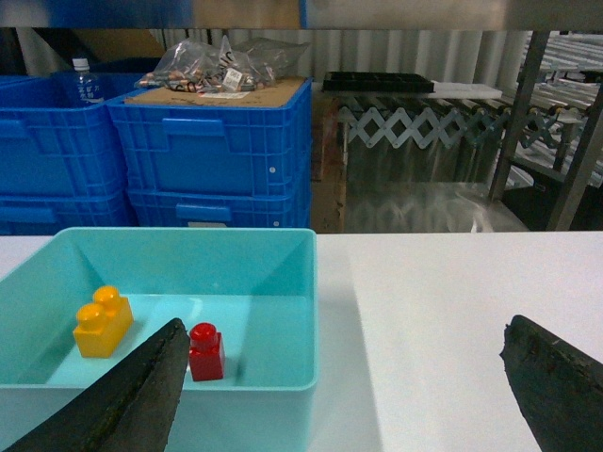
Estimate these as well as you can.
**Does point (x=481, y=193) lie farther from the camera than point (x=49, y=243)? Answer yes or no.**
Yes

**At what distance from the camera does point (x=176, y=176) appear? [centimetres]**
69.0 cm

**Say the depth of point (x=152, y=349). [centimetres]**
8.3 cm

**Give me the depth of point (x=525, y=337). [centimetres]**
9.1 cm

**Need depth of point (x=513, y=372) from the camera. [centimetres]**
9.6 cm

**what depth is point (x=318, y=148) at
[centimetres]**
105.6 cm

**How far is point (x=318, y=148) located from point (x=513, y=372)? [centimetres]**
100.0 cm

